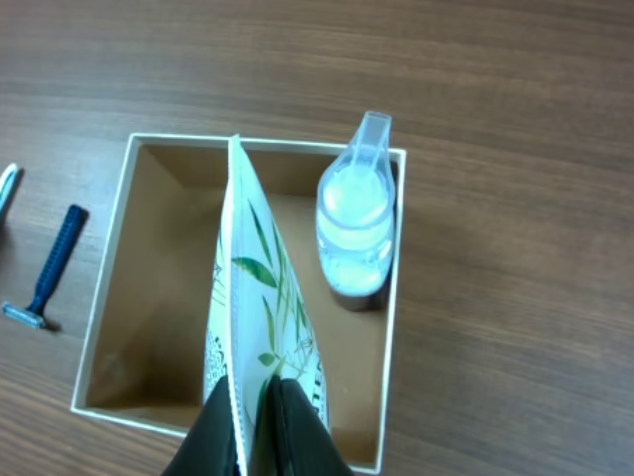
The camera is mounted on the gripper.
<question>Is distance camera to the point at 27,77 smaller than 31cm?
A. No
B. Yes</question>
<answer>A. No</answer>
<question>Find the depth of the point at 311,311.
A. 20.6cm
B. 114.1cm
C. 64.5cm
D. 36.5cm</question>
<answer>D. 36.5cm</answer>
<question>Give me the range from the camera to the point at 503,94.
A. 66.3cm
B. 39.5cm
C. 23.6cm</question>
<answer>B. 39.5cm</answer>
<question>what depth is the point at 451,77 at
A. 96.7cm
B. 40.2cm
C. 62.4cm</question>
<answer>B. 40.2cm</answer>
